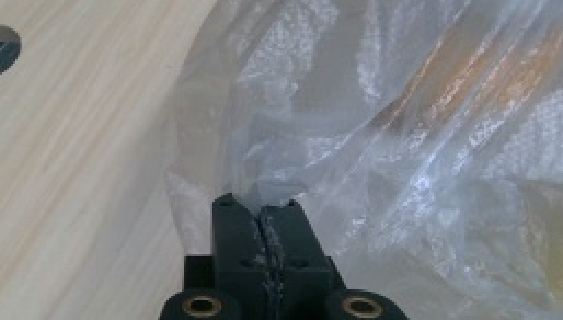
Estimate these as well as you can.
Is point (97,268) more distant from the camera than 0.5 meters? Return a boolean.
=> false
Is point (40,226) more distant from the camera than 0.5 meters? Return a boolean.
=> false
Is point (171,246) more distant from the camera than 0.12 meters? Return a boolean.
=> true
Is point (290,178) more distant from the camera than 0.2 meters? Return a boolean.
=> false
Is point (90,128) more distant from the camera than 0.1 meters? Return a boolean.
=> true
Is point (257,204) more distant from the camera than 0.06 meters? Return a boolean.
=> true
